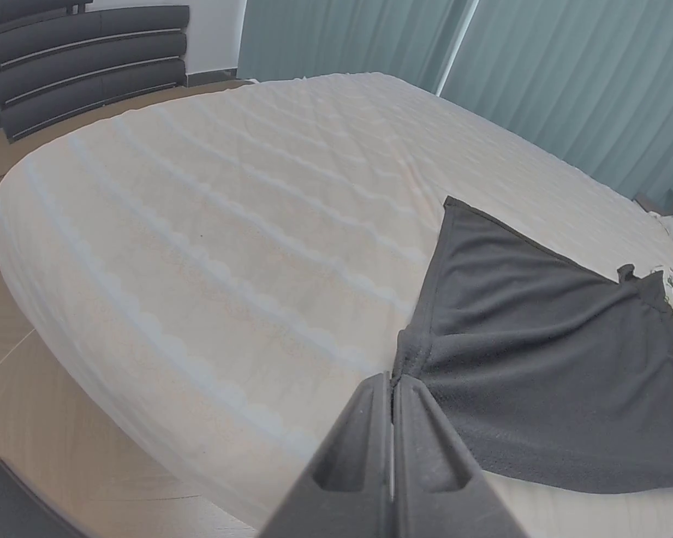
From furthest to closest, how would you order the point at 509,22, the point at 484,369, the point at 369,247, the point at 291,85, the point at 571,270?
the point at 509,22
the point at 291,85
the point at 571,270
the point at 369,247
the point at 484,369

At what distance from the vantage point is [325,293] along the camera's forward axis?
26.9cm

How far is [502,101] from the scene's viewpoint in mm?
1215

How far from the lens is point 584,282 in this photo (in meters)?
0.349

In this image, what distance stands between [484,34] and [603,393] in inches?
65.88

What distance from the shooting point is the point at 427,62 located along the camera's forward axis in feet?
4.231

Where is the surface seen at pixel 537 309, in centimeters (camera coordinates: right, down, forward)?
(24.3, 5.6, 29.4)

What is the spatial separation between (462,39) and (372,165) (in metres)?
1.368

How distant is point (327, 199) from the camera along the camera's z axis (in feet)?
1.208

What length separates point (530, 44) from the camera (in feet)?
3.117

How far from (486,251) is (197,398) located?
354 millimetres

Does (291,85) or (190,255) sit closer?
(190,255)

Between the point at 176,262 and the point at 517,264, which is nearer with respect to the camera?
the point at 176,262

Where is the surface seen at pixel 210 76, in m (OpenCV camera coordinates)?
(-1.018, -1.409, 1.808)

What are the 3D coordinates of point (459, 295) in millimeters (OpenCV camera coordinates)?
(130, 30, 283)

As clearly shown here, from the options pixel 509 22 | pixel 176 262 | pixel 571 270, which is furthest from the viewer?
pixel 509 22

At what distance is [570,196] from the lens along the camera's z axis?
65.0cm

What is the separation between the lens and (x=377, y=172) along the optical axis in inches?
17.49

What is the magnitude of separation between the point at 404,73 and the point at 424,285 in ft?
5.348

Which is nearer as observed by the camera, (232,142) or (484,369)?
(484,369)

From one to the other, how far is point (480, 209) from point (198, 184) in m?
0.434

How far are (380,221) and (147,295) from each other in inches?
10.60

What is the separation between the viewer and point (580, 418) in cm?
19.2
